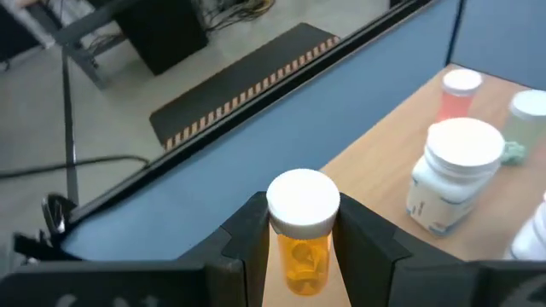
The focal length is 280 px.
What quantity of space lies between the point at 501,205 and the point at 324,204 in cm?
20.2

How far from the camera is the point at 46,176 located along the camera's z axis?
1896mm

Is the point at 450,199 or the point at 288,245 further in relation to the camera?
the point at 450,199

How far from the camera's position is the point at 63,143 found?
2120mm

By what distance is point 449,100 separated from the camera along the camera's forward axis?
22.8cm

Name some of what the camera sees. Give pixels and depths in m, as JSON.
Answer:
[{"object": "orange bottle", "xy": [300, 234], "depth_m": 0.091}]

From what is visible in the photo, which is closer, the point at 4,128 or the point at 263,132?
the point at 263,132

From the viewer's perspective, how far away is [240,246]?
0.064 metres

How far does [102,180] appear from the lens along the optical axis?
5.621 feet

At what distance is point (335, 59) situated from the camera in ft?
1.515

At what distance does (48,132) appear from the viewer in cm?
229.5

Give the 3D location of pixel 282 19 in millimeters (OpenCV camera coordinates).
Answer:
(65, -1218, 2449)

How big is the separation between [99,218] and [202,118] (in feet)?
4.891

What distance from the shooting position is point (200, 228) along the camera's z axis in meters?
0.328

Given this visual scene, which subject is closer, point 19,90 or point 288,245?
point 288,245

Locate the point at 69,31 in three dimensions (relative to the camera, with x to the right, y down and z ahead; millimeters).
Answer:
(-1550, -941, 2058)

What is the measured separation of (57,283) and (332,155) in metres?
0.324

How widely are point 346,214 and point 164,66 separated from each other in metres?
2.692
